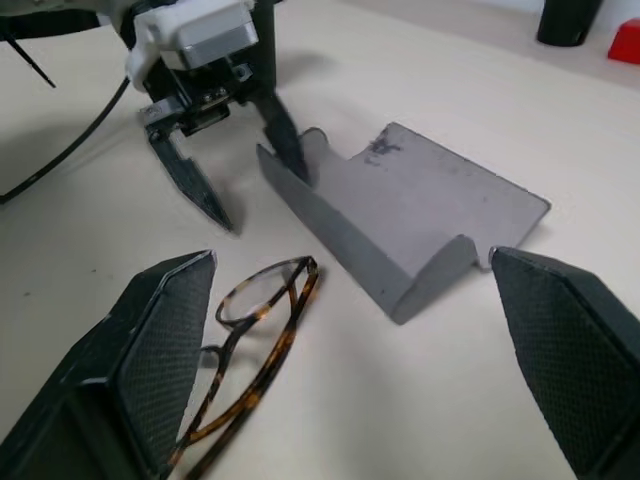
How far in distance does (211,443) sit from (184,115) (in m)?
0.186

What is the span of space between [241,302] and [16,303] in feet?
0.435

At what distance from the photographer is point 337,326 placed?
207 mm

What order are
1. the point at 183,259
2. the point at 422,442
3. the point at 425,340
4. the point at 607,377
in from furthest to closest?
the point at 425,340 > the point at 422,442 > the point at 183,259 > the point at 607,377

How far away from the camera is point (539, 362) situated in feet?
0.258

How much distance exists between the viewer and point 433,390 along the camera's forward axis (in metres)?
0.176

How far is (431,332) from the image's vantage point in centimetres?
20.1

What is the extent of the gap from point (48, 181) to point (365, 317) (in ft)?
0.924

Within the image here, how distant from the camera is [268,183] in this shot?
0.302 meters

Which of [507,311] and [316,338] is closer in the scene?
[507,311]

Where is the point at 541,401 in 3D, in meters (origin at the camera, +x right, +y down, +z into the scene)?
(0.045, 0.033, 0.078)

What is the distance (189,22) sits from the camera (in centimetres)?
17.5

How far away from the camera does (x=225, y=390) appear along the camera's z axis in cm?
18.3

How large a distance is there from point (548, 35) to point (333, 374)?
577 mm

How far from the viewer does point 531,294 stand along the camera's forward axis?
0.082m

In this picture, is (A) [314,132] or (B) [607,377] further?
(A) [314,132]

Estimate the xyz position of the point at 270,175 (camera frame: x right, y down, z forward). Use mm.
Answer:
(-33, -48, 295)

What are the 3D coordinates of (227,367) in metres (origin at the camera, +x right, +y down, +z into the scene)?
(-0.042, 0.062, 0.189)

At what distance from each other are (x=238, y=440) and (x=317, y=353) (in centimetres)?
5.3

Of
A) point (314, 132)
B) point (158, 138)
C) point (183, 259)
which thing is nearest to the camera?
point (183, 259)

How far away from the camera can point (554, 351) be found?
0.241 ft

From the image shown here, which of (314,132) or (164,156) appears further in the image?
(314,132)
